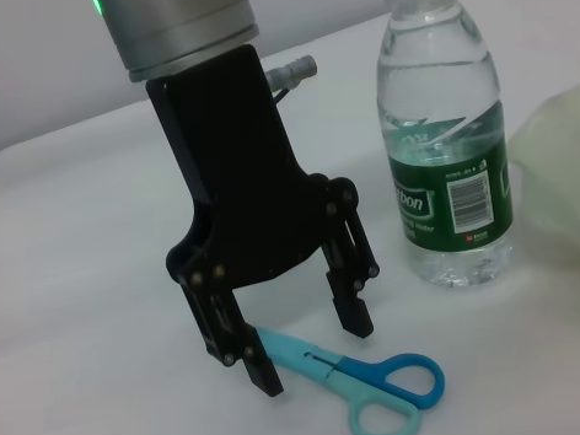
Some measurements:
1. Measure the straight-line distance from the point at (203, 160) to the point at (139, 64). (in cm)
The point at (139, 64) lies at a distance from the point at (203, 160) of about 4.2 centimetres.
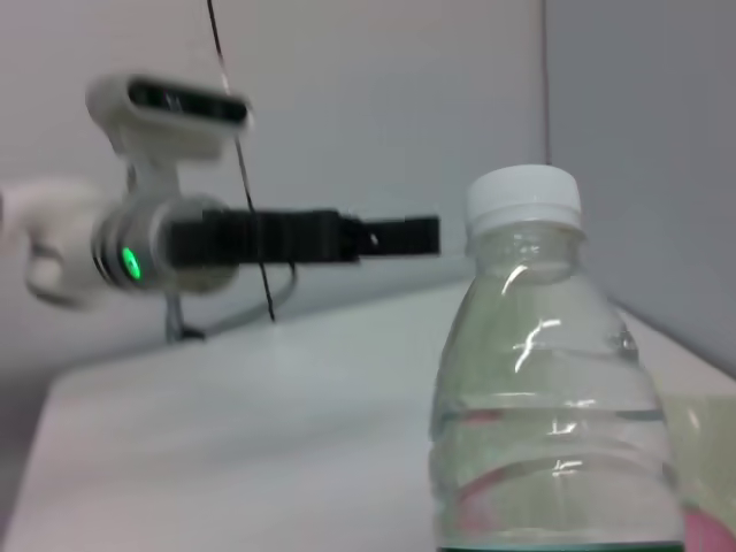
2. Measure the straight-line distance from the point at (346, 102) to the point at (330, 488). (in cm)
The point at (330, 488) lies at a distance from the point at (346, 102) of about 42.0 centimetres.
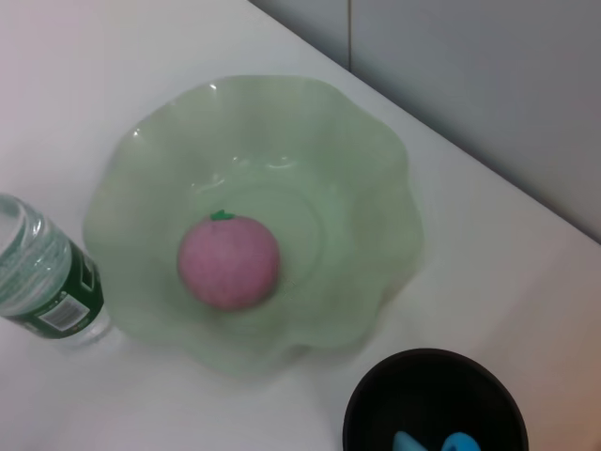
3. Measure the straight-line distance from the point at (208, 308) to the point at (385, 337). (in cm)
The point at (385, 337) lies at a distance from the point at (208, 308) of about 12.3 centimetres.
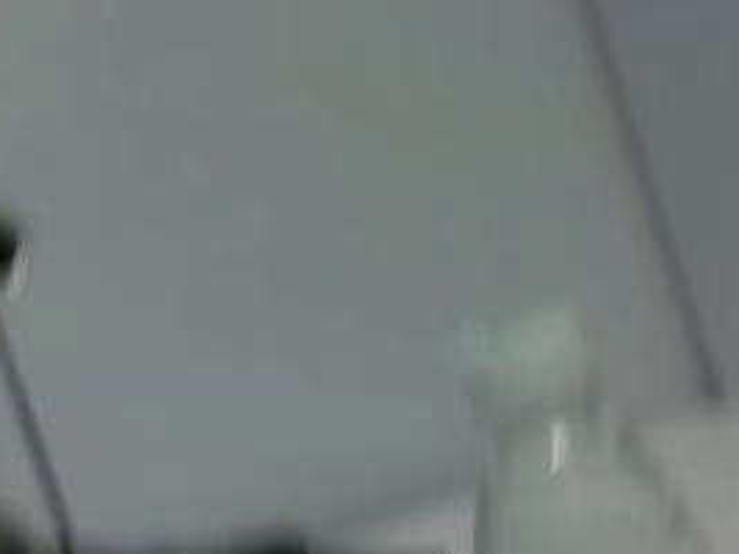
4. Measure the straight-line distance from the point at (718, 513) to the point at (167, 278). (in cm)
The point at (167, 278) lies at a distance from the point at (718, 513) of about 28.7 centimetres.
